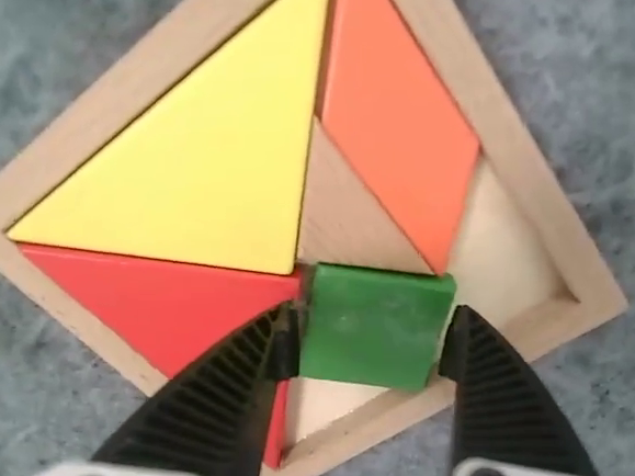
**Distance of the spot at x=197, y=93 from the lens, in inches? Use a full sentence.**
Measured from the camera, the spot at x=197, y=93 is 4.5 inches away.

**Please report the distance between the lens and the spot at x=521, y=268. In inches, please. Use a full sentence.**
From the look of it, the spot at x=521, y=268 is 5.6 inches from the camera.

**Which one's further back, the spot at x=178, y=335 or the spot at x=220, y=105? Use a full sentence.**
As for the spot at x=178, y=335 and the spot at x=220, y=105, the farther away is the spot at x=178, y=335.

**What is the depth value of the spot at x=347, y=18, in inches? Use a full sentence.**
The range from the camera to the spot at x=347, y=18 is 4.3 inches.

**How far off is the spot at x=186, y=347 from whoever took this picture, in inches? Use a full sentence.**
Relative to the camera, the spot at x=186, y=347 sits at a depth of 5.7 inches.

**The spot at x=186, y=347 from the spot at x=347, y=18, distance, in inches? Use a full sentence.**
Taking depth into account, the spot at x=186, y=347 and the spot at x=347, y=18 are 3.8 inches apart.

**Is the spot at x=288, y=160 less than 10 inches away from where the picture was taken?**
Yes.

